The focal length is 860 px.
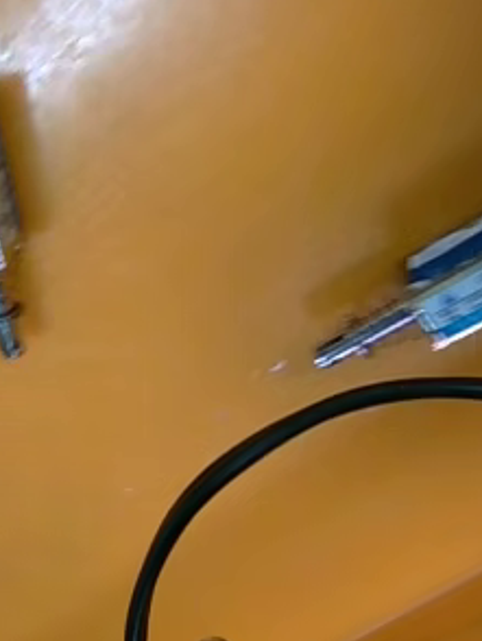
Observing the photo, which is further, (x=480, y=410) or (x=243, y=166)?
(x=480, y=410)

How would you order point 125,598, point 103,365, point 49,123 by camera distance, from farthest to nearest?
point 125,598 > point 103,365 > point 49,123

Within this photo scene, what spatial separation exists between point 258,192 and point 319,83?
0.023m

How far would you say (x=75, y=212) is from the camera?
0.169 m

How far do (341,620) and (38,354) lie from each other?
10.3 centimetres

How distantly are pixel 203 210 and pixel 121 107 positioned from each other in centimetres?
2.5

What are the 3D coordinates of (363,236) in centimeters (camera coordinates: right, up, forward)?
(2.4, 1.6, 16.8)

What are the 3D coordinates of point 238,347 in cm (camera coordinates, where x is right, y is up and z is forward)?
(-0.1, -0.6, 18.1)

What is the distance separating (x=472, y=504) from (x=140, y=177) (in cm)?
10.5

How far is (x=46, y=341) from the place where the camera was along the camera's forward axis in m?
0.183

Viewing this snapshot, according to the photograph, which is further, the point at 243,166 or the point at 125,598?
the point at 125,598

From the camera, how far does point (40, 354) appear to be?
18.5cm

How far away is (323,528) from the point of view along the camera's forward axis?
204 millimetres

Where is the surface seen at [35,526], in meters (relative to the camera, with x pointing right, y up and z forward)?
(-0.051, -0.051, 0.209)

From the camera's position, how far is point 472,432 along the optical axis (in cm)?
18.8

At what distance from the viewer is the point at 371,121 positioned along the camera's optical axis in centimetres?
15.7

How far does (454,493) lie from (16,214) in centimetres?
11.4

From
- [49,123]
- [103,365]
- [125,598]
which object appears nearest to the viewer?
[49,123]

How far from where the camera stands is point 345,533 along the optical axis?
0.204 m

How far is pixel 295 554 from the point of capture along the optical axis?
0.208m

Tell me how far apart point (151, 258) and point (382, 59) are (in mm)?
58

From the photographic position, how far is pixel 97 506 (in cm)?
20.5
